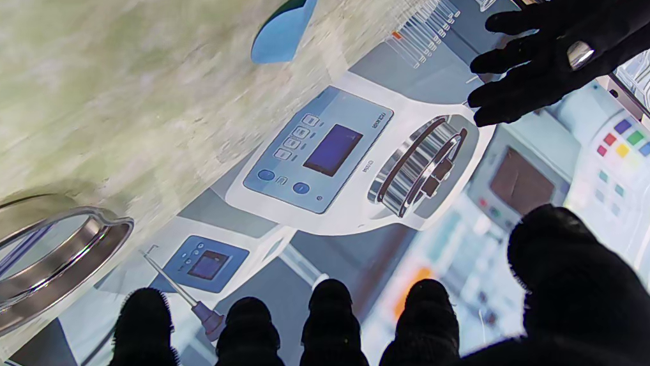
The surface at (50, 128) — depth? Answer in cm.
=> It's about 15.8 cm away.
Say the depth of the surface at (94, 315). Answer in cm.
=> Approximately 50.0 cm.
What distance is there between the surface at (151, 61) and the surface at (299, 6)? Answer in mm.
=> Straight line: 137 mm.
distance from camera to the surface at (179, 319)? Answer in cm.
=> The surface at (179, 319) sits about 53.3 cm away.
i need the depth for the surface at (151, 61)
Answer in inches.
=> 7.1 in, roughly.
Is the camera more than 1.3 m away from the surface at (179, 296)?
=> No.
